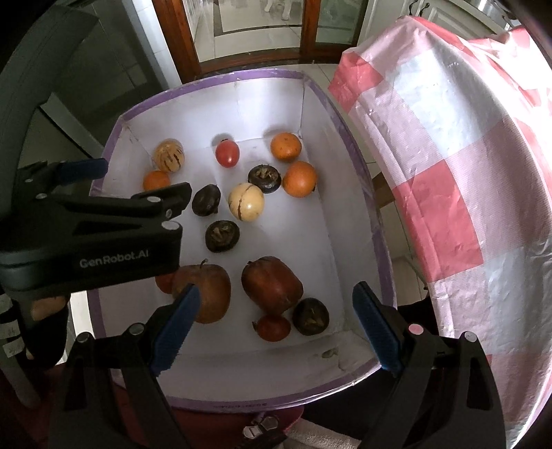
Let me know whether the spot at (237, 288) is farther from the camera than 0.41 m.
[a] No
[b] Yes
[a]
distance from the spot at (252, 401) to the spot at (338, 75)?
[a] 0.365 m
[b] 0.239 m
[b]
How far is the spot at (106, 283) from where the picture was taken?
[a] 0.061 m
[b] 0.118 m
[a]
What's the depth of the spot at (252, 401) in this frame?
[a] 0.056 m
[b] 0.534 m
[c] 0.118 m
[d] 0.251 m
[c]
